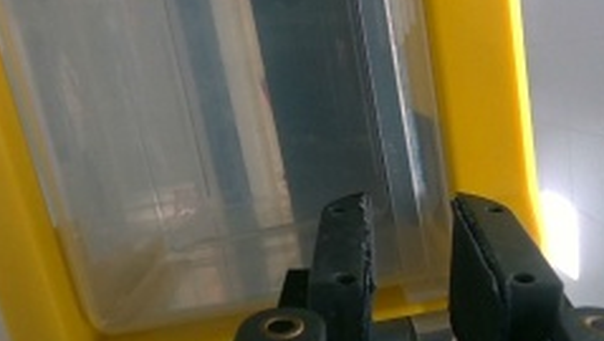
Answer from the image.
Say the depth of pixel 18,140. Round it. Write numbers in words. Twelve centimetres.
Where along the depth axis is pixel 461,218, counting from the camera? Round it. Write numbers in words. Eight centimetres.
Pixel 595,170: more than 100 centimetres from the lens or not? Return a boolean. True
